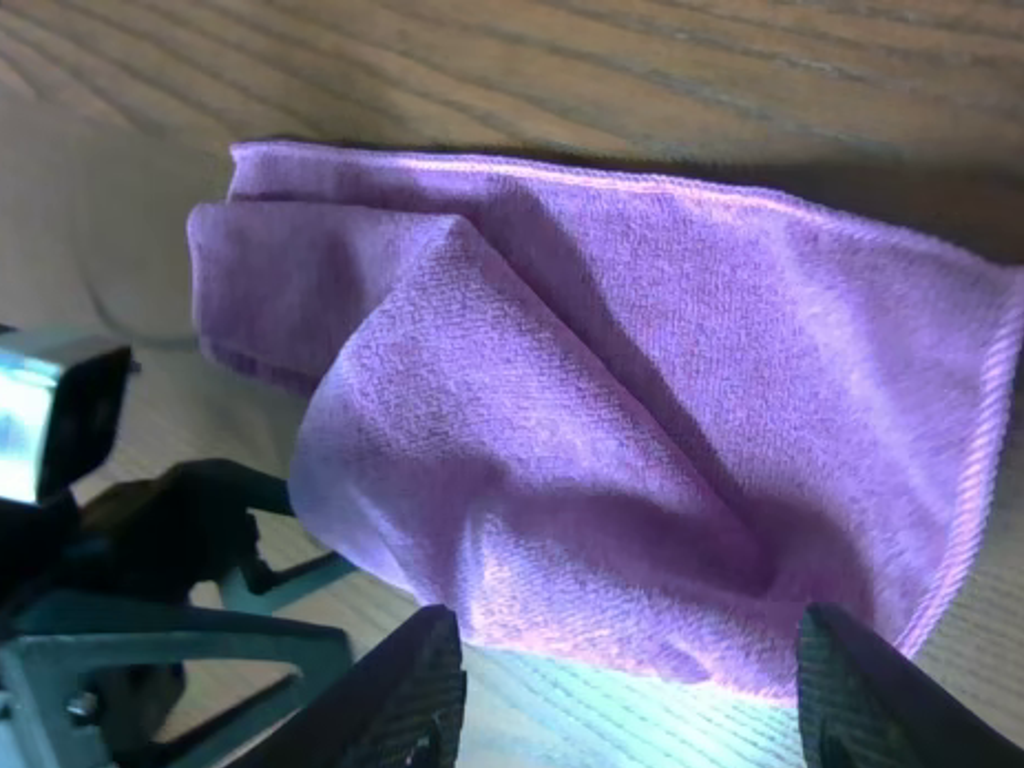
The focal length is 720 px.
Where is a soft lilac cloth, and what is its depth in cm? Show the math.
Position in the image: (653, 377)
Endpoints: (539, 651), (627, 176)
Size in the image = sqrt((627 - 539)^2 + (651 - 176)^2) = 483 px
True size ≈ 14.3 cm
Distance from the camera = focal length * true size / size in the image = 720 * 14.3 / 483 = 21.3 cm
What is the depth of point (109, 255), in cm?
34.0
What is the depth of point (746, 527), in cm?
21.4
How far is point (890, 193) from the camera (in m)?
0.186
